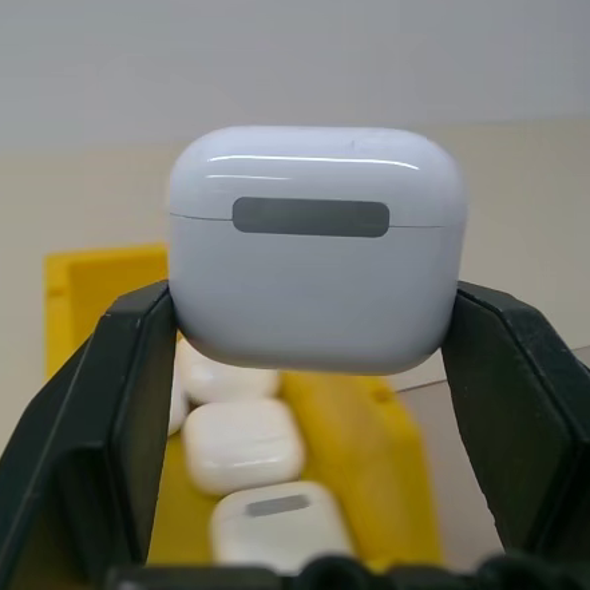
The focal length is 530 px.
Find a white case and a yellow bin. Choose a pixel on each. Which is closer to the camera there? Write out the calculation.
White case: pixel (316, 238), depth ≈ 8.3 cm
Yellow bin: pixel (364, 416), depth ≈ 19.4 cm
Depths: 8.3 < 19.4
Answer: white case
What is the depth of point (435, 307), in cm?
8.3
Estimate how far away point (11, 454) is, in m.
0.061
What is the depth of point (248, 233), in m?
0.085
